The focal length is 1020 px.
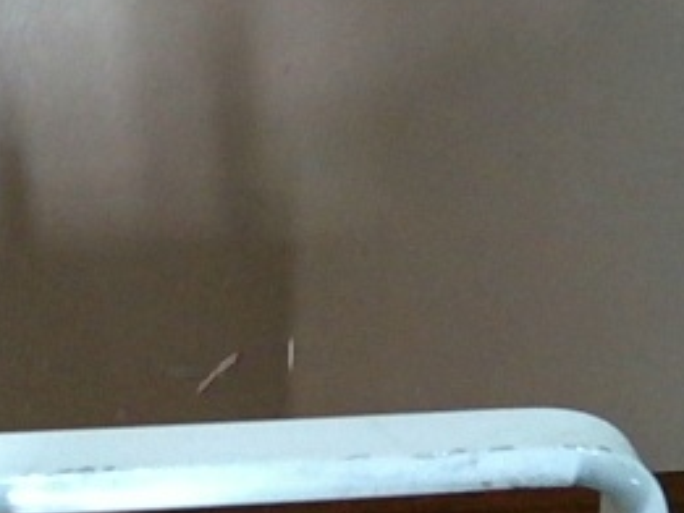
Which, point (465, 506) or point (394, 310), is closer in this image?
point (465, 506)

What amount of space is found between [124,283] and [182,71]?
0.215ft

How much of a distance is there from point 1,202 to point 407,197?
0.375 feet

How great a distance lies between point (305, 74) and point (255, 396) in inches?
4.04

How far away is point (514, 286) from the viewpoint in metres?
0.309

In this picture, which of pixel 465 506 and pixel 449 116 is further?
pixel 449 116

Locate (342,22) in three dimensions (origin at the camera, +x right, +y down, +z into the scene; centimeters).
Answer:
(0.0, -6.3, 27.0)

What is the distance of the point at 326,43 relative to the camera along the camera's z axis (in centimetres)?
27.2

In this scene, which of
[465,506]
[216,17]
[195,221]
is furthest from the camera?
[195,221]

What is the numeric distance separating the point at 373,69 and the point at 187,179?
6.0 cm

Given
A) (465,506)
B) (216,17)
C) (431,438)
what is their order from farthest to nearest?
(216,17)
(465,506)
(431,438)

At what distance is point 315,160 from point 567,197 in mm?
75

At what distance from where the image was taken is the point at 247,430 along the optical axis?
0.160 meters

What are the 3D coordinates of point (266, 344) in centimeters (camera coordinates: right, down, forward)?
(-2.3, 2.6, 30.9)

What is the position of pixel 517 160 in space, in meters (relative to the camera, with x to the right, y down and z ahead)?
(0.050, -0.028, 0.292)

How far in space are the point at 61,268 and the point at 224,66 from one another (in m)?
0.076

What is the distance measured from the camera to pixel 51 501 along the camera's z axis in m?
0.147

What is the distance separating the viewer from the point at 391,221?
0.971 ft

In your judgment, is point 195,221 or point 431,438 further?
point 195,221

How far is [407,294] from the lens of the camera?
0.306 metres

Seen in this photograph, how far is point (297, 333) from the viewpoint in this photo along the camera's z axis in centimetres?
30.8

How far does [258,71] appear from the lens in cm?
27.3

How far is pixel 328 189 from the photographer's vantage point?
290mm
